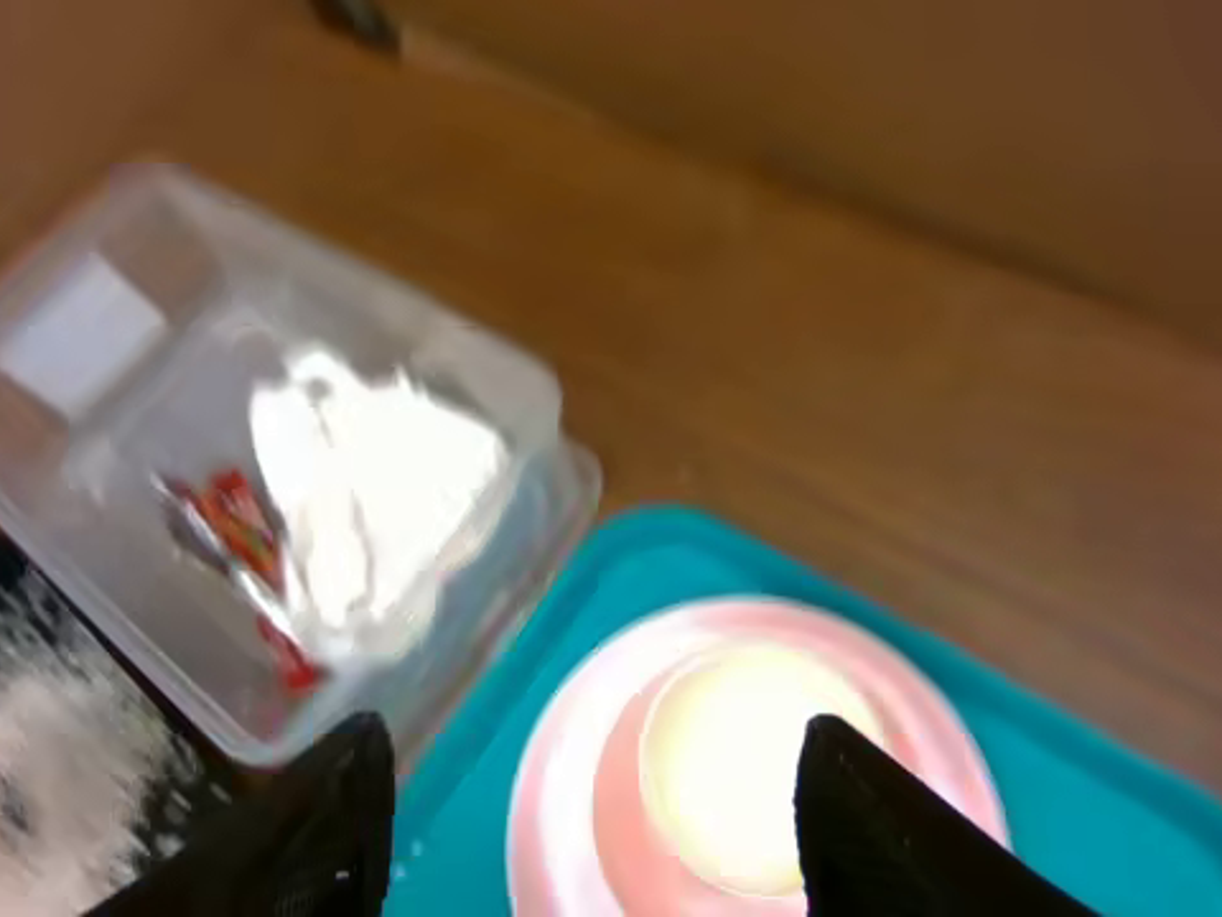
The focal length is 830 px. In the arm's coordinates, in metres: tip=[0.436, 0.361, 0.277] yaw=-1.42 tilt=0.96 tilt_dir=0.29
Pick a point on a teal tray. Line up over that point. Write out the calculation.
Teal tray: pixel (1126, 836)
Where the gripper would land: (712, 863)
Gap right in the picture: about 0.146 m
Gap up in the picture: about 0.012 m
Picture right, in the arm's axes = (cos(yaw), sin(yaw)) = (cos(-1.42), sin(-1.42)) = (0.150, -0.989)
Picture up, in the arm's axes = (-sin(yaw), cos(yaw)) = (0.989, 0.150)
Move = gap right * picture right + gap up * picture up = 0.146 * (0.150, -0.989) + 0.012 * (0.989, 0.150) = (0.034, -0.143) m
New position = tip + move = (0.436, 0.361) + (0.034, -0.143) = (0.470, 0.218) m
Distance to move = sqrt(0.034^2 + (-0.143)^2) = 0.147 m
Lined up before the move (within 0.02 m)? 0.147 >= 0.02, so no
